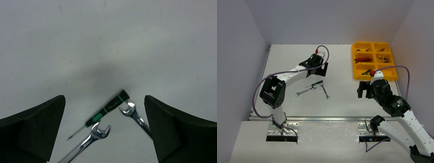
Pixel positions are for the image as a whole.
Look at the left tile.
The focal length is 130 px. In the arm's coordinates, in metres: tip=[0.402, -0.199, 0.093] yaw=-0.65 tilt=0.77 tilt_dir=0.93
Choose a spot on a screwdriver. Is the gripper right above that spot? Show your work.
Screwdriver: at (108, 108)
Going straight down, the gripper lands at: (106, 86)
Gap right in the picture ≈ 0.002 m
Gap up in the picture ≈ -0.037 m
Picture right, in the arm's axes = (cos(yaw), sin(yaw)) = (cos(-0.65), sin(-0.65)) = (0.796, -0.605)
Picture up, in the arm's axes = (-sin(yaw), cos(yaw)) = (0.605, 0.796)
Move = gap right × picture right + gap up × picture up = 0.002 × (0.796, -0.605) + (-0.037) × (0.605, 0.796) = (-0.021, -0.031) m
Goal = tip + move = (0.402, -0.199) + (-0.021, -0.031) = (0.381, -0.230) m
Distance to move = √((-0.021)² + (-0.031)²) = 0.037 m
Lined up (within 0.02 m)? 0.037 ≥ 0.02, so no
